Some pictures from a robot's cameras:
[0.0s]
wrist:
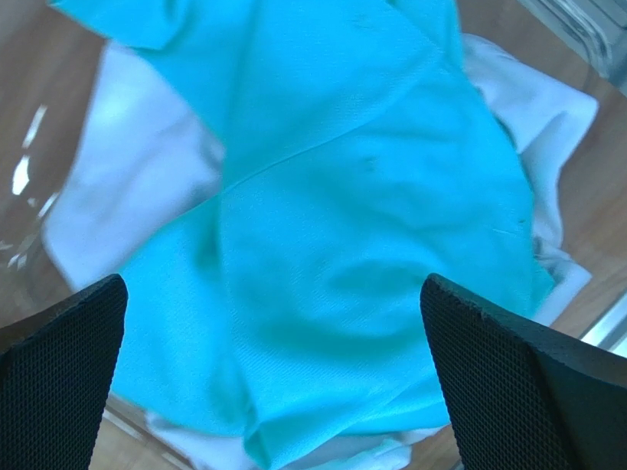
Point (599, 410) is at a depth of 0.07 metres.
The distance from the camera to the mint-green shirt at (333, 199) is 0.20 metres.
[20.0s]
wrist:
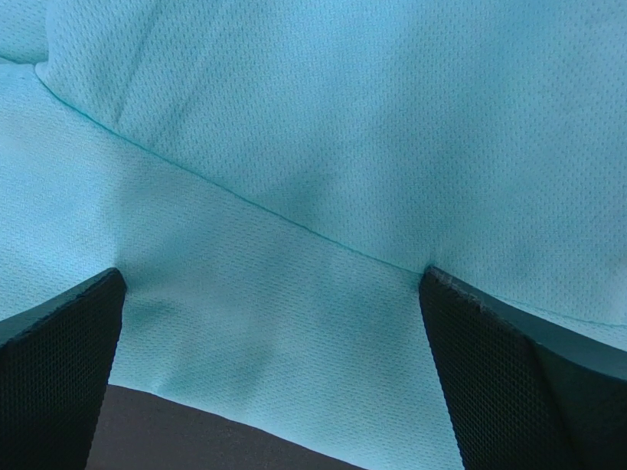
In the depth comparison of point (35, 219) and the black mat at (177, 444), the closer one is point (35, 219).
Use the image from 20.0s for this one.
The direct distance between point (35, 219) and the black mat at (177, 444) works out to 0.09 metres.
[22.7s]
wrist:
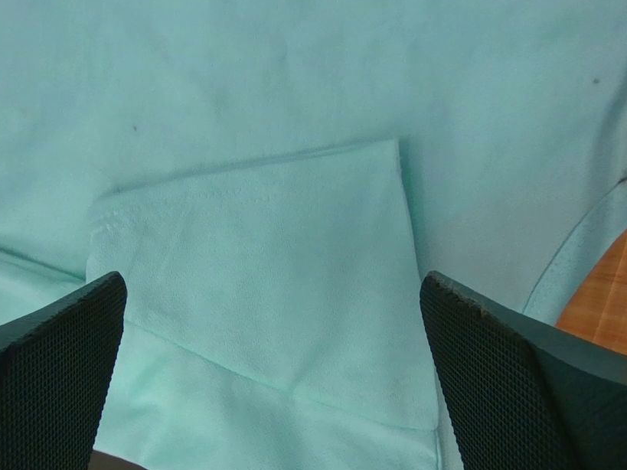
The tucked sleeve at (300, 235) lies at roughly 0.24 metres from the camera.
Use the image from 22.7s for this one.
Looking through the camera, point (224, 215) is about 0.25 metres away.
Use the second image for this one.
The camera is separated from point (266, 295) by 0.15 metres.
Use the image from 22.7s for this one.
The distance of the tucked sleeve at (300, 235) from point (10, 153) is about 0.16 metres.
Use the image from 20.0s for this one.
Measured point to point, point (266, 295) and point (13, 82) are 0.09 metres apart.
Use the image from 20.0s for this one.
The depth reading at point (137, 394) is 0.16 metres.
